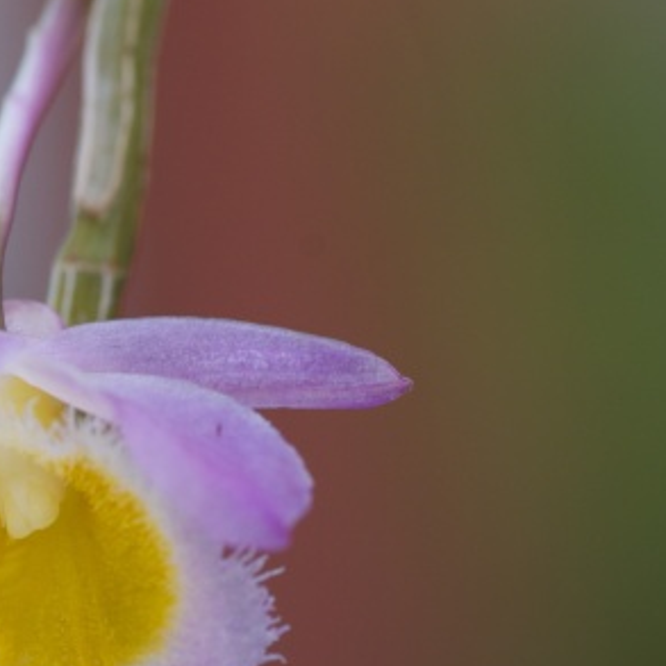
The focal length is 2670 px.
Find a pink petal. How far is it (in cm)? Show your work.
Location: (235, 362)
Opposite edges: (53, 339), (408, 385)
Apparent size = √((408 - 53)² + (385 - 339)²) = 358 px
Real size ≈ 2.0 cm
Depth = focal length · real size / apparent size = 2670 · 2.0 / 358 = 14.9 cm
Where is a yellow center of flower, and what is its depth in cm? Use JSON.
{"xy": [42, 567], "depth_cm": 15.0}
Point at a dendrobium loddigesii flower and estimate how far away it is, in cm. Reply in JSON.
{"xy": [35, 542], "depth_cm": 15.1}
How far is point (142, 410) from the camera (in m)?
0.142
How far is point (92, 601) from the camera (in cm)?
14.8
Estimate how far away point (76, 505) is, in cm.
15.0
